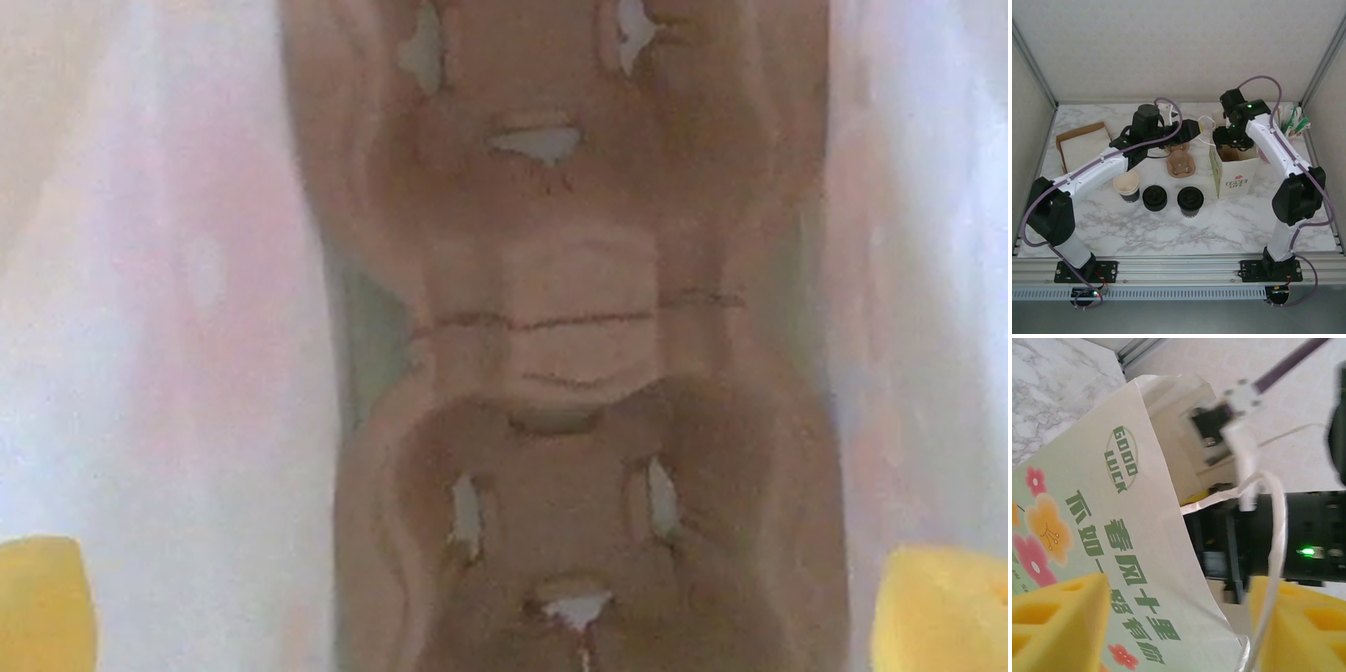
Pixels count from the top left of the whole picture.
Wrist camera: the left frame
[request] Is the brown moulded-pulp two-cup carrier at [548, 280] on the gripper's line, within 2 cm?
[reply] No
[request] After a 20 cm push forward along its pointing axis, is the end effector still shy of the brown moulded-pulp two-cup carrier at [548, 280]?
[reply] No
